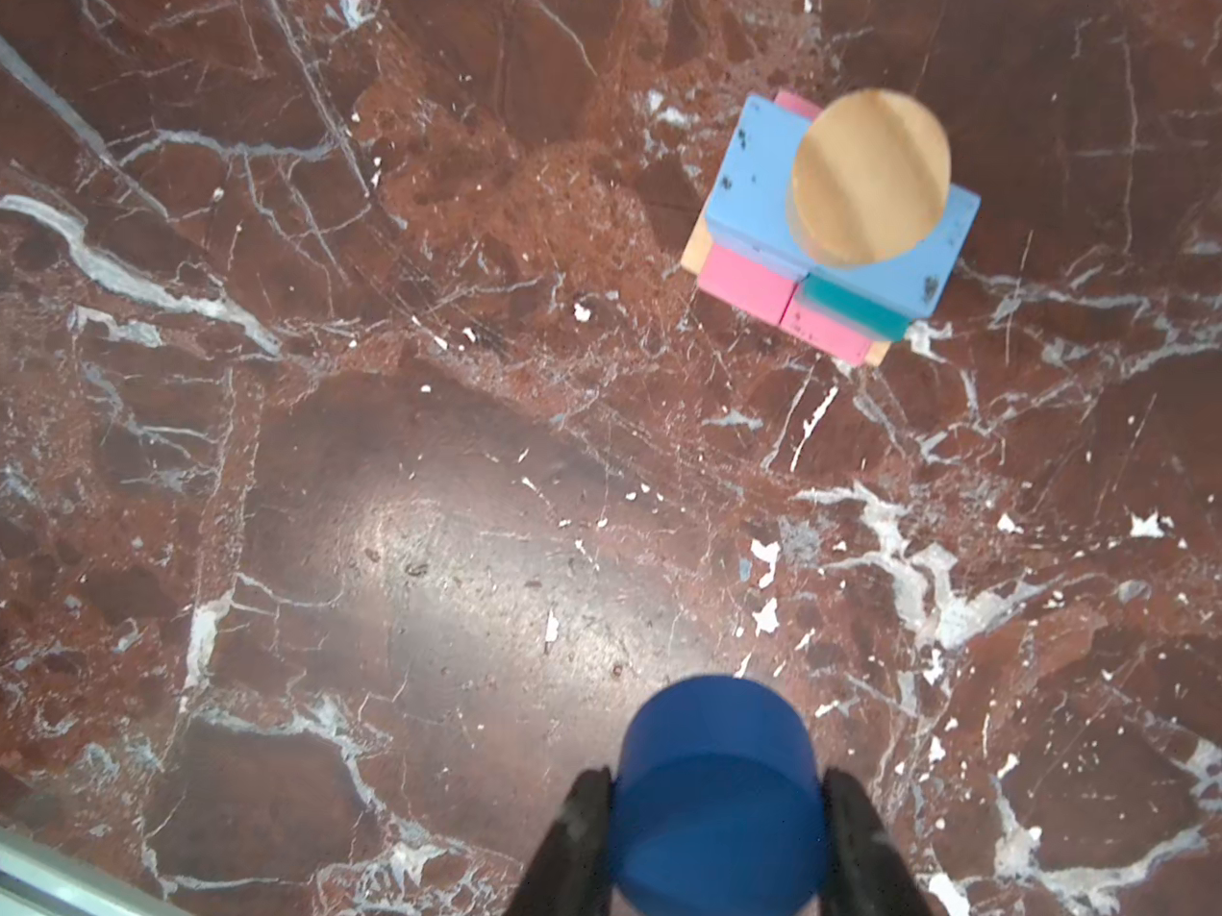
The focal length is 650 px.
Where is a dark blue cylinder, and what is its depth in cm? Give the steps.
Location: (715, 807)
Endpoints: (612, 807), (822, 807)
Span in pixels = 822 - 612 = 210 px
Physical span: about 2.7 cm
Depth = focal length * physical span / span in pixels = 650 * 2.7 / 210 = 8.4 cm
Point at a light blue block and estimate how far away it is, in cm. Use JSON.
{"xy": [747, 207], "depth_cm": 15.7}
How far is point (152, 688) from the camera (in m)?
0.263
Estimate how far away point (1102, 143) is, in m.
0.221
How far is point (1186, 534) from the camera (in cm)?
23.7
